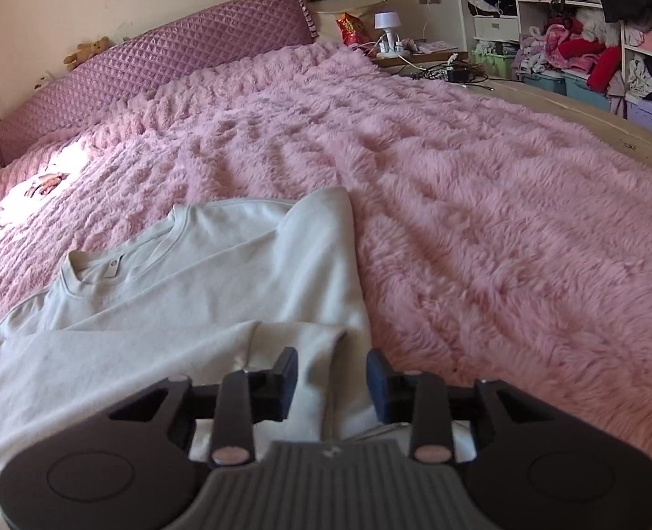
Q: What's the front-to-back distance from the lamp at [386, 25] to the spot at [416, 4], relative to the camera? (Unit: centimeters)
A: 64.8
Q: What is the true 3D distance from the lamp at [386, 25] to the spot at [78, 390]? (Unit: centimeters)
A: 145.8
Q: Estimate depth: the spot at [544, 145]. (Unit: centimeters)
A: 31.7
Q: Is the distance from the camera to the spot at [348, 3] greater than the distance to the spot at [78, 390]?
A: Yes.
